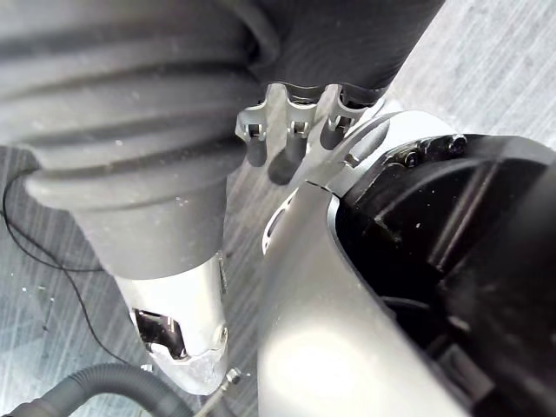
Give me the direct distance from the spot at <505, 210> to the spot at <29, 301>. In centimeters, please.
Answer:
110.1 cm
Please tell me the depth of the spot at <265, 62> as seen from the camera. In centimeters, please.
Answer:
6.4 cm
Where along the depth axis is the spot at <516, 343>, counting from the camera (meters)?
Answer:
0.070 m
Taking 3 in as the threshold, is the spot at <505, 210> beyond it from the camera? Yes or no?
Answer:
yes
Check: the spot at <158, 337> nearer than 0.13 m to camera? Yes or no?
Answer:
yes
